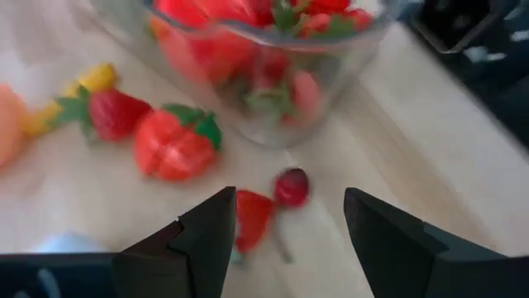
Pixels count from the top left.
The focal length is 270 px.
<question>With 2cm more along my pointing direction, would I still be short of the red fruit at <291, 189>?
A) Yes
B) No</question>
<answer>A) Yes</answer>
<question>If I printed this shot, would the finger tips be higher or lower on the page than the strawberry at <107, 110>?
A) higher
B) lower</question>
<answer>B) lower</answer>
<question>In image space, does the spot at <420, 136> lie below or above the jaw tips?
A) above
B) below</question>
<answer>A) above</answer>
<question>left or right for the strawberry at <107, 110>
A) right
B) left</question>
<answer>B) left</answer>
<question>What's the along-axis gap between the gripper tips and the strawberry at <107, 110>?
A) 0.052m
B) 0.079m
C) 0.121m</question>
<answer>A) 0.052m</answer>
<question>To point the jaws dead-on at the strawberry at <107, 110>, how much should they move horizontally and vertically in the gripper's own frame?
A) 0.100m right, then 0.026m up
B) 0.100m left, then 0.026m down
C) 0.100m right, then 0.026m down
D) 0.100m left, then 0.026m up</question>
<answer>D) 0.100m left, then 0.026m up</answer>
